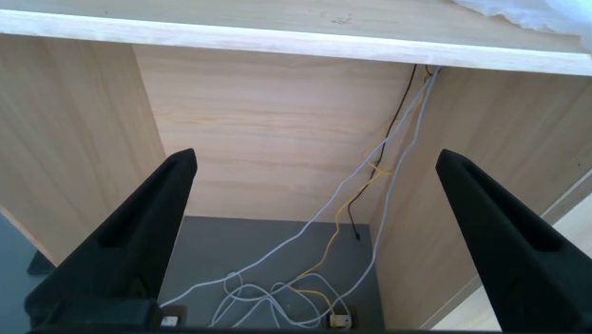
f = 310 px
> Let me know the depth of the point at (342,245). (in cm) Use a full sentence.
From the lens, the point at (342,245) is about 118.9 cm away.
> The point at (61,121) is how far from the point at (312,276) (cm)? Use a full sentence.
The actual distance between the point at (312,276) and the point at (61,121) is close to 85.0 cm.
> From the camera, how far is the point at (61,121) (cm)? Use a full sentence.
The point at (61,121) appears at a camera distance of 56.0 cm.
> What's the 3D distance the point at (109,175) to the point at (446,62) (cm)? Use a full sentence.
The point at (446,62) lies at a distance from the point at (109,175) of about 70.7 cm.
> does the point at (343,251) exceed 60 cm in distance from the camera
yes
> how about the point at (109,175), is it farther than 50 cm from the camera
yes
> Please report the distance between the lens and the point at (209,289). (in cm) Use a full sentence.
Measured from the camera, the point at (209,289) is 106.4 cm away.
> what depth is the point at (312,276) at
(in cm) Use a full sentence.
Along the camera's viewing axis, the point at (312,276) is 110.8 cm out.
